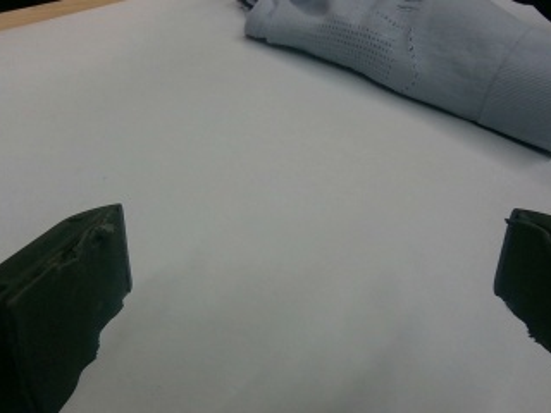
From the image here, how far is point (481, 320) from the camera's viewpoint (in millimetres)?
159

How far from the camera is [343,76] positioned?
0.989 feet

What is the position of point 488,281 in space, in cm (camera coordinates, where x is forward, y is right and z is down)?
(17.3, 9.9, 3.5)

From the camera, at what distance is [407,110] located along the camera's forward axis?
27.2cm

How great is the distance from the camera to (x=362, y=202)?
0.205 metres

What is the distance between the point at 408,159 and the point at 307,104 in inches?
3.28

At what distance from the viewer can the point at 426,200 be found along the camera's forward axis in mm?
209

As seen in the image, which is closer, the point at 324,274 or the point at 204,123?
the point at 324,274

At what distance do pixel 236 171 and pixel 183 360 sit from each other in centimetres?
11.0

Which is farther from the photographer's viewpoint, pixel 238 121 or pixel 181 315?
pixel 238 121

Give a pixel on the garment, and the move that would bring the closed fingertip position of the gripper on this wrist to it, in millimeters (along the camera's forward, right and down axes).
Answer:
(427,52), offset (153, 99, -118)

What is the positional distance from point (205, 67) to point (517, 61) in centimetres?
22.2

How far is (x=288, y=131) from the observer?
24.6 cm

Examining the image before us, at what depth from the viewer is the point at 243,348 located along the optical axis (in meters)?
0.145

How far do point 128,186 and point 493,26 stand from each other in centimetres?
26.1

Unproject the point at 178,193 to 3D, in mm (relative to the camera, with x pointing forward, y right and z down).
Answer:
(201, -52, -7)

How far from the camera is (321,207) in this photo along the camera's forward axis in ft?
0.658

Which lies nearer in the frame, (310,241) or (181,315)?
(181,315)
